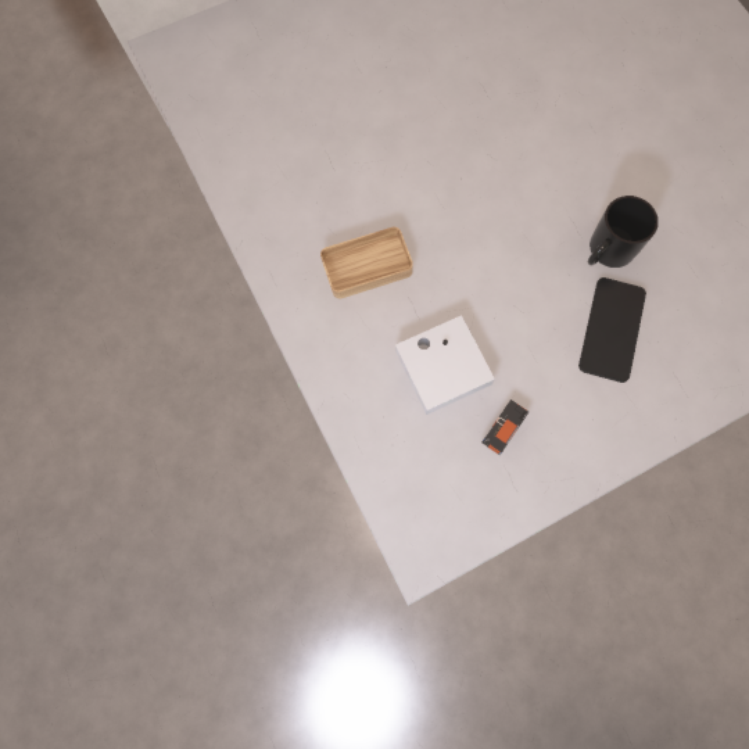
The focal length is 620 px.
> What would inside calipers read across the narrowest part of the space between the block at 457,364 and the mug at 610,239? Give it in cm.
around 19.5cm
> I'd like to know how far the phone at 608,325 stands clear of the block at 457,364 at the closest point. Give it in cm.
around 12.4cm
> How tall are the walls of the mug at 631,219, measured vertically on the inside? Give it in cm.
around 7.7cm
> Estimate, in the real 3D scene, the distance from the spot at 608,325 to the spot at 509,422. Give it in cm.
around 20.5cm
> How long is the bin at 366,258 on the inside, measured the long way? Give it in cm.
around 11.6cm
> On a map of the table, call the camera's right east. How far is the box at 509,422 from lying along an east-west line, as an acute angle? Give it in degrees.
around 54°
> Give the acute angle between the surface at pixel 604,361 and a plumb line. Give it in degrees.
around 90°
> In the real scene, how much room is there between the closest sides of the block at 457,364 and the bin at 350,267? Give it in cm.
around 9.4cm
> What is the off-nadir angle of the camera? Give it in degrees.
around 16°
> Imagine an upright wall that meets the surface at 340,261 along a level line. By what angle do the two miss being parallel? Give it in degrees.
around 89°
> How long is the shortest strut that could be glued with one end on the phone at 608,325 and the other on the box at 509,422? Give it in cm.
around 10.0cm
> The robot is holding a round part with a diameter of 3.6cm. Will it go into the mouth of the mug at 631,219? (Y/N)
Y
